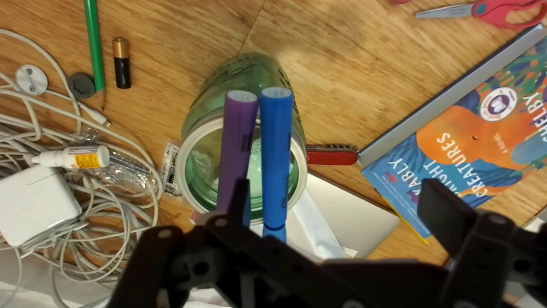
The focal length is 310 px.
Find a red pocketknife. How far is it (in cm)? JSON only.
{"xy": [332, 155], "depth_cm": 37.5}
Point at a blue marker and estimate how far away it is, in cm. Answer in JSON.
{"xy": [276, 158], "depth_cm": 17.6}
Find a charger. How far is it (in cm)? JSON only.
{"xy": [36, 205], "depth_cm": 34.5}
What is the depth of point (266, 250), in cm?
9.2
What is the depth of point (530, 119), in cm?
33.9
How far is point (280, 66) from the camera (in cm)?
32.9
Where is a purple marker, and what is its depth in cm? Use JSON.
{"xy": [237, 145], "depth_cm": 17.3}
